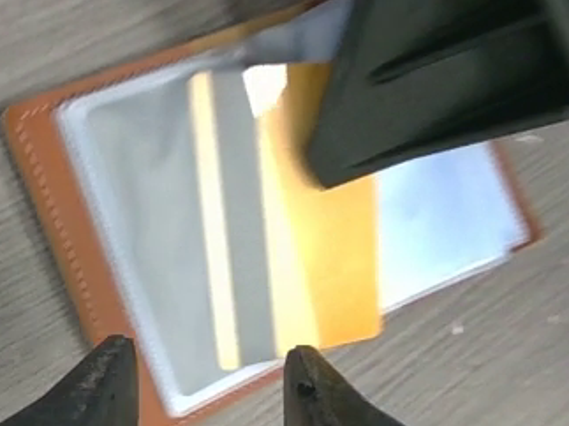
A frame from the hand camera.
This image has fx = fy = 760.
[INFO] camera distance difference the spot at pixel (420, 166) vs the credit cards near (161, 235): 4.6 centimetres
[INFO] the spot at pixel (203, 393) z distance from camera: 21.7 centimetres
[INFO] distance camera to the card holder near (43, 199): 19.2 centimetres
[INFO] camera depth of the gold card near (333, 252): 22.9 centimetres
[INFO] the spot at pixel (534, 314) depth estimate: 29.9 centimetres
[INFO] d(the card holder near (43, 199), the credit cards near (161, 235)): 3.3 centimetres
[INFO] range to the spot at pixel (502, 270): 28.9 centimetres
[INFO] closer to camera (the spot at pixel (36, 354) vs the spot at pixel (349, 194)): The spot at pixel (36, 354)
